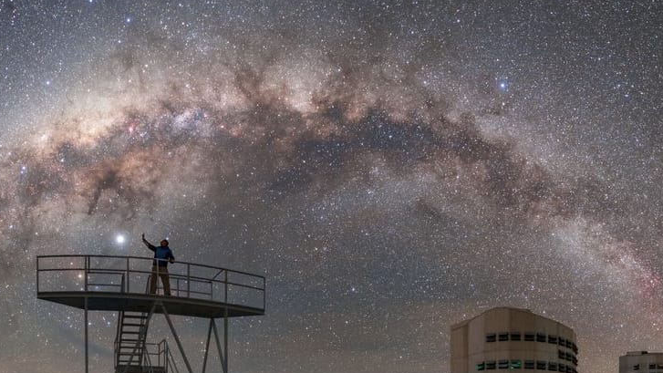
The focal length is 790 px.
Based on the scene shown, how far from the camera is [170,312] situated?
2242cm

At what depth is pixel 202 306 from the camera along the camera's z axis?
73.3ft

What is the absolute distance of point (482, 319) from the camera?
2881 inches

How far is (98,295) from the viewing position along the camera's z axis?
68.0ft

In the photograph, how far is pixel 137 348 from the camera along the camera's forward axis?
892 inches

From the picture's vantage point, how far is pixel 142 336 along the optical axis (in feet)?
73.4

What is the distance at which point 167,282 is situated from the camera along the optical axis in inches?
876

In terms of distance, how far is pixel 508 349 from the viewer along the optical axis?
231 feet

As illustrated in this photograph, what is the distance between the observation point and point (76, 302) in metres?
21.1
